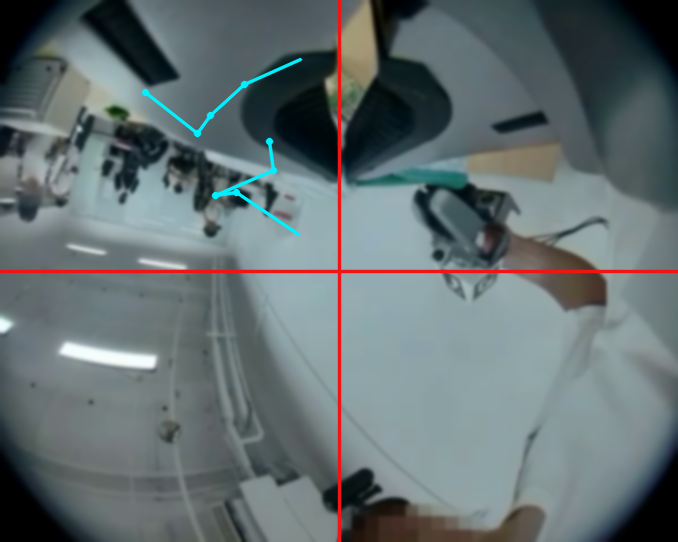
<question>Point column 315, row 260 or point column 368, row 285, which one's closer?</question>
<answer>point column 368, row 285</answer>
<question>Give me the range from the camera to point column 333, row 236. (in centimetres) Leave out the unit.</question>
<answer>126</answer>
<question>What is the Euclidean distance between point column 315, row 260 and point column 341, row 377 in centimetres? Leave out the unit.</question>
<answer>89</answer>
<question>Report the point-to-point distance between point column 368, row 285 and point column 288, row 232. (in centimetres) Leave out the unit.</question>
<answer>118</answer>
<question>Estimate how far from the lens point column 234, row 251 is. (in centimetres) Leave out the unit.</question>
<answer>467</answer>
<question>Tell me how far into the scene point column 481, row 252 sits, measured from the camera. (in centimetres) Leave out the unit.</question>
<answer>17</answer>
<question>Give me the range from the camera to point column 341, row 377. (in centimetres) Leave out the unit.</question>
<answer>100</answer>
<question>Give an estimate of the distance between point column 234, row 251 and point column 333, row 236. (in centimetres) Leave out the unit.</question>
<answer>464</answer>
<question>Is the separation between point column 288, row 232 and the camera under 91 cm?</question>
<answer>no</answer>
